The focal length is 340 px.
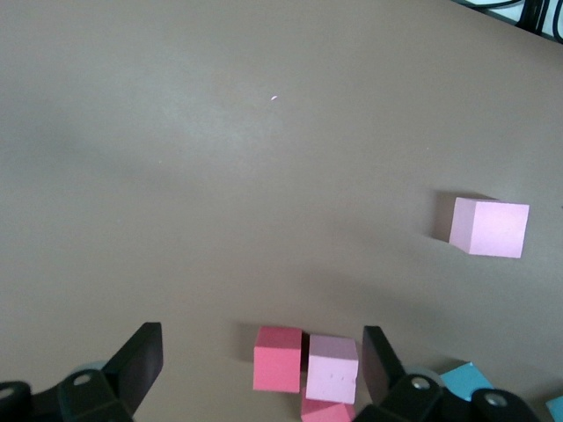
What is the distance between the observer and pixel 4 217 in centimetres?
50.5

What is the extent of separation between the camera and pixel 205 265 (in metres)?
0.490

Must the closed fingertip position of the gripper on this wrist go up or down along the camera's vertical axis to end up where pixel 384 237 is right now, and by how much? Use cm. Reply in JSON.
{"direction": "up", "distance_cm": 3.1}

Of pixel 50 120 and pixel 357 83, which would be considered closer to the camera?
pixel 357 83

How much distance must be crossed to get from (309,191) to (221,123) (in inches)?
5.96

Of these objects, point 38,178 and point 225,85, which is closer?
point 225,85

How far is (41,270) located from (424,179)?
0.572 metres

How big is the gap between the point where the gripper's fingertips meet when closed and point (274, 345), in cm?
29.8

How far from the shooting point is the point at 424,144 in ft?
1.466

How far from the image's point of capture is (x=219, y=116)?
1.520 ft

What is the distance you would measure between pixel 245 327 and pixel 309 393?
0.410 ft

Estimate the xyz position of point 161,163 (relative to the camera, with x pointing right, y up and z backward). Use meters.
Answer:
(-0.172, 0.071, -0.478)

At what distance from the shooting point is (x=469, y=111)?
437mm

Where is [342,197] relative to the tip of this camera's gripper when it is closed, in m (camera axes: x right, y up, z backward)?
(0.090, 0.086, -0.299)

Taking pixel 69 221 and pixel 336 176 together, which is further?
pixel 69 221

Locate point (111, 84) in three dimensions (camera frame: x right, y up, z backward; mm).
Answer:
(-240, 180, -470)

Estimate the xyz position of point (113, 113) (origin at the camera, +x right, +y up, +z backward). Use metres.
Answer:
(-0.238, 0.141, -0.474)

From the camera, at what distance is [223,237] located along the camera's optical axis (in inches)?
19.01

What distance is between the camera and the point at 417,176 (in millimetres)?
452

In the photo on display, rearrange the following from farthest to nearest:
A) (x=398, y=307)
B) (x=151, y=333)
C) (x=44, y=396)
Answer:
(x=398, y=307), (x=151, y=333), (x=44, y=396)

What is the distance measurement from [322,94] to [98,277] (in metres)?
0.418

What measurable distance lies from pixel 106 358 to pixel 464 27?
0.685m

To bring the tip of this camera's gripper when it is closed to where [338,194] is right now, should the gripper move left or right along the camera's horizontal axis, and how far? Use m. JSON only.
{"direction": "right", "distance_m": 0.084}

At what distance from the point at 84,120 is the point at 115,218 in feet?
0.474

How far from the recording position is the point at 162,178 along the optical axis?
48.0 centimetres

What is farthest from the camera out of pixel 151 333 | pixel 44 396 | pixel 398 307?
pixel 398 307

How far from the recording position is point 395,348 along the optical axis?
482mm
